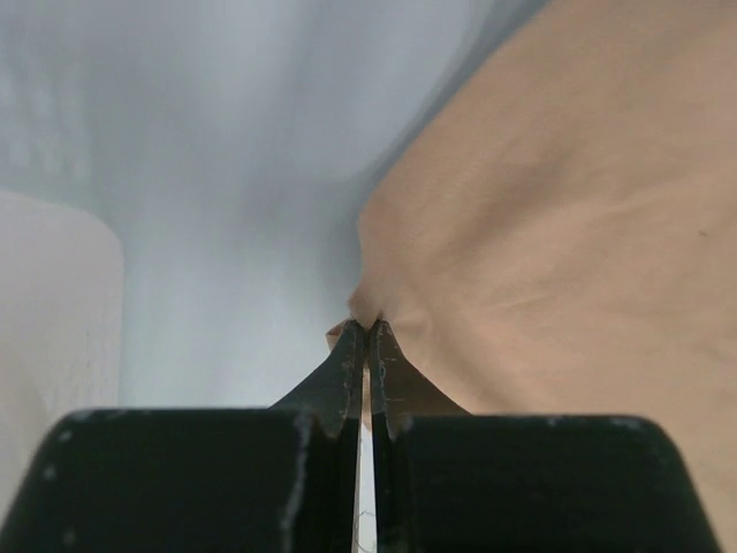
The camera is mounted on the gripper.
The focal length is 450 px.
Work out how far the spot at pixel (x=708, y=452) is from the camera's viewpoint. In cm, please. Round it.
~20 centimetres
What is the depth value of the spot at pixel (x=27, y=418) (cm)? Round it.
~20 centimetres
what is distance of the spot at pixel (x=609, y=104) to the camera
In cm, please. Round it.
~14 centimetres
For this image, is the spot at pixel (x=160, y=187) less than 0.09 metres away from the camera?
No
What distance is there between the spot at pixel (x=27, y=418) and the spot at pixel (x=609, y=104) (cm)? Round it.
~26 centimetres
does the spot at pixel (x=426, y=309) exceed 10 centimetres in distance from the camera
Yes
